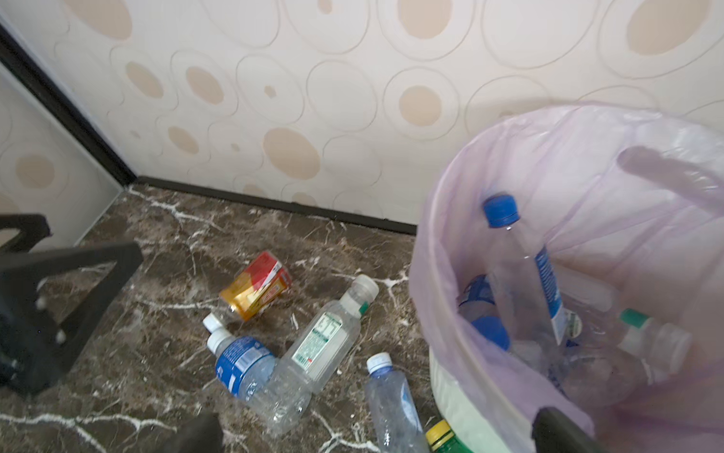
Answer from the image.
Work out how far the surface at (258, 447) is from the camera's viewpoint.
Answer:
About 410 mm from the camera.
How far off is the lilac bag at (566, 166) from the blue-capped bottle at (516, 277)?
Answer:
It comes to 109 mm.
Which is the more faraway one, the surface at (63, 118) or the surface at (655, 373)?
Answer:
The surface at (63, 118) is the more distant one.
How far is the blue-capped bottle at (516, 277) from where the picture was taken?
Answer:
310 mm.
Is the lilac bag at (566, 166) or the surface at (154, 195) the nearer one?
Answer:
The nearer one is the lilac bag at (566, 166).
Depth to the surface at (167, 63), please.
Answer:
Maybe 510 mm.
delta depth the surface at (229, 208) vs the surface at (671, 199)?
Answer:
The surface at (229, 208) is 387 mm farther back.
